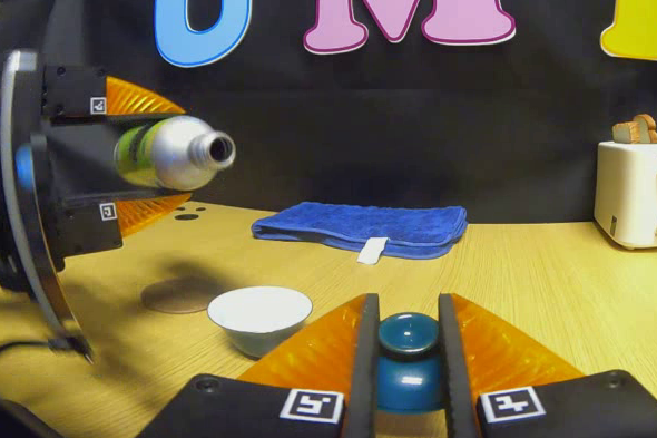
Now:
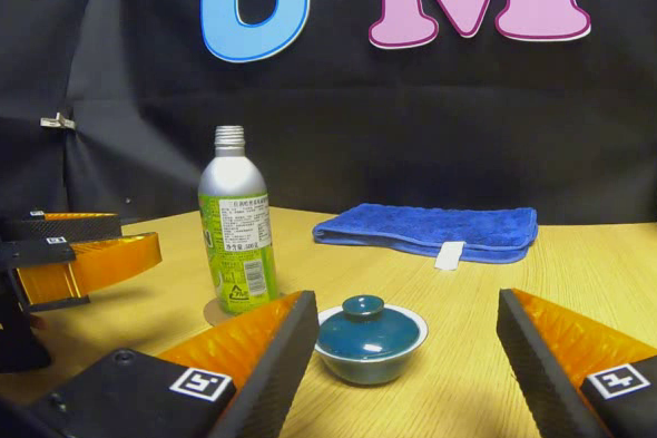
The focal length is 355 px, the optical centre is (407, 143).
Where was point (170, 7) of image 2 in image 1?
[127, 13]
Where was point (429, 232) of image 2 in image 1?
[358, 228]
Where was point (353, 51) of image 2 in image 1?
[291, 56]
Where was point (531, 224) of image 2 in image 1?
[458, 222]
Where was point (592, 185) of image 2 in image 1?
[522, 184]
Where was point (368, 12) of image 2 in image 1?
[304, 19]
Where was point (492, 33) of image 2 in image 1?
[419, 38]
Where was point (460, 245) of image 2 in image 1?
[383, 241]
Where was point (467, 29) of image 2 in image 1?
[394, 35]
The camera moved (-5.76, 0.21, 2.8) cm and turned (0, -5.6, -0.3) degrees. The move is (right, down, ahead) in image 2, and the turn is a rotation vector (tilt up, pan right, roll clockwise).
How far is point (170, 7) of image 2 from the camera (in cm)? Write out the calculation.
Match in image 1: (127, 13)
Lens distortion: too large to triangulate
Depth by eye ~ 67.0 cm
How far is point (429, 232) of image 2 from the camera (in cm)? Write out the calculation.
Match in image 1: (358, 228)
Lens distortion: too large to triangulate
Depth by eye ~ 50.8 cm
